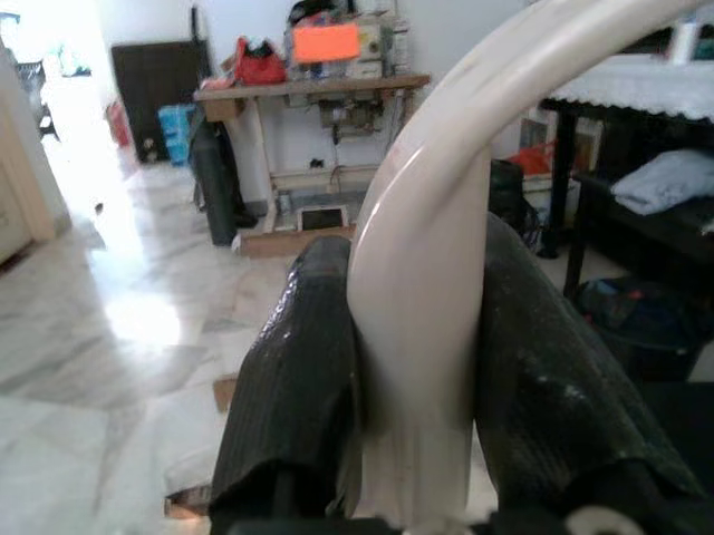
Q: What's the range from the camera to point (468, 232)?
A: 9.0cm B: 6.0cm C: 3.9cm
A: B
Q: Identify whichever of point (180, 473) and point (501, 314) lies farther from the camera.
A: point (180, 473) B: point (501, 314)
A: A
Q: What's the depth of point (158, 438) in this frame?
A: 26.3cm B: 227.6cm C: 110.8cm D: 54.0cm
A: C
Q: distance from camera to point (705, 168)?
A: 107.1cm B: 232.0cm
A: A
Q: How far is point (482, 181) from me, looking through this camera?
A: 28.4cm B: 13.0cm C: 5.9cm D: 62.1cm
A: C
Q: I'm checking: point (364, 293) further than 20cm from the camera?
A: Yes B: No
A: B
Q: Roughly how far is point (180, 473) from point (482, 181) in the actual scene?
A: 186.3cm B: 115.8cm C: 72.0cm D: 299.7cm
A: B
